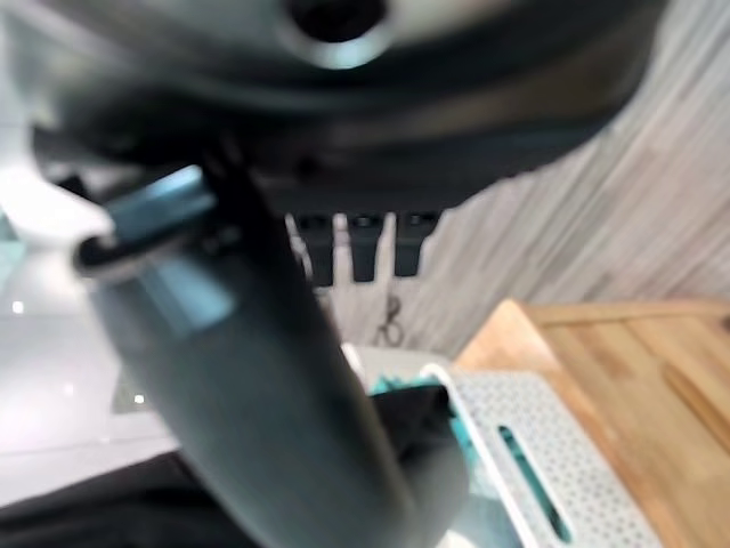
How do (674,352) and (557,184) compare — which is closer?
(674,352)

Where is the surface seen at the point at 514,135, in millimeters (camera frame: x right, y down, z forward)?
(25, -25, 56)

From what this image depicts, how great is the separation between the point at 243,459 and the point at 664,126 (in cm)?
88.8

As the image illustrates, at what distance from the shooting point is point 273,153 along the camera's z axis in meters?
0.056

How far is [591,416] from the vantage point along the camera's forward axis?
1.115ft

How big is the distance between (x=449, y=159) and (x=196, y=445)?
0.226 feet

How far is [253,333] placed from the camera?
0.187 feet

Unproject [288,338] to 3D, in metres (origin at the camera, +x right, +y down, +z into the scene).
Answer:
(-0.014, 0.009, 0.061)

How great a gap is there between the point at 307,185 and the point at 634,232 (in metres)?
0.853

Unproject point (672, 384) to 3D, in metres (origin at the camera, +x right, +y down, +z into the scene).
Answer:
(0.357, 0.114, 0.394)

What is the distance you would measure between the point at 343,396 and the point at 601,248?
893 millimetres

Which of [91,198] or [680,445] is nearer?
[91,198]

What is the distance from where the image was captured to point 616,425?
1.119 feet

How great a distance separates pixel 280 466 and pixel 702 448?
470 mm

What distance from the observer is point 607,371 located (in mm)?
386

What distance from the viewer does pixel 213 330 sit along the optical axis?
54 mm

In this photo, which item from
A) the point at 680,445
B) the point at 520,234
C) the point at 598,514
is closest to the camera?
the point at 598,514

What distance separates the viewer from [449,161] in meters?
0.061

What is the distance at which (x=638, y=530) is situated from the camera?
0.895ft

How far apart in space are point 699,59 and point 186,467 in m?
0.957

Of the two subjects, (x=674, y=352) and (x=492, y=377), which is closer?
(x=492, y=377)

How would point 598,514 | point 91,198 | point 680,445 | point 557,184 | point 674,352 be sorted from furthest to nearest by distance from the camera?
point 557,184, point 674,352, point 680,445, point 598,514, point 91,198

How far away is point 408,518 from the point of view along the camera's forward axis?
88 mm
